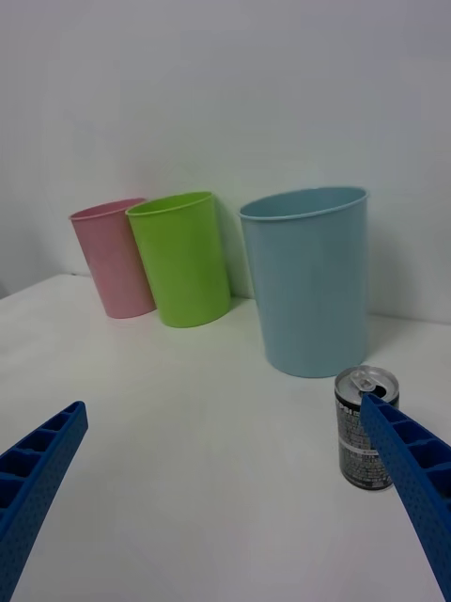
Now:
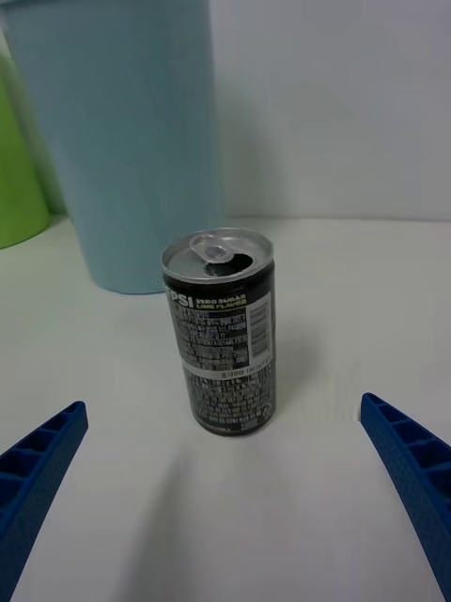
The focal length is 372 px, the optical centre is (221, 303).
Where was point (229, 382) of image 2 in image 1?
[367, 456]
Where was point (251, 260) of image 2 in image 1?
[385, 391]
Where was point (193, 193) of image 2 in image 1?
[346, 314]
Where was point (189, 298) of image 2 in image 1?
[350, 410]
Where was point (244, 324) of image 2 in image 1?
hidden
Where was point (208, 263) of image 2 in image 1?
[360, 390]
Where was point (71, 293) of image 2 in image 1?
[254, 368]
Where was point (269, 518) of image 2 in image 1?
[386, 542]
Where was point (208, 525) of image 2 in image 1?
[349, 537]
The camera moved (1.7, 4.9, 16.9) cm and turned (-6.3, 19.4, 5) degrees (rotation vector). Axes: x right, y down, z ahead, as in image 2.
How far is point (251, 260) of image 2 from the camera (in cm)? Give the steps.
Match in image 1: (385, 391)
Lens distortion: small
Corrected for the turn = (385, 391) rotated by (6.3, -19.4, -5) degrees = (253, 335)
Shift in y = 335 - 260 = 75 px
Pixels from centre = 335 - 303 = 32 px
Depth = (focal length * move down - pixels from centre * move ahead) / shift = (372 * 4.9 - 32 * 16.9) / 75 = (1822.8 - 540.8) / 75 = 1282 / 75 = 17.1 cm
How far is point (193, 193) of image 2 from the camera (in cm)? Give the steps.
Match in image 1: (346, 314)
Lens distortion: small
Corrected for the turn = (346, 314) rotated by (6.3, -19.4, -5) degrees = (215, 268)
Shift in y = 268 - 193 = 75 px
Pixels from centre = 268 - 303 = -35 px
Depth = (focal length * move down - pixels from centre * move ahead) / shift = (372 * 4.9 - (-35) * 16.9) / 75 = (1822.8 - (-591.5)) / 75 = 2414.3 / 75 = 32.2 cm
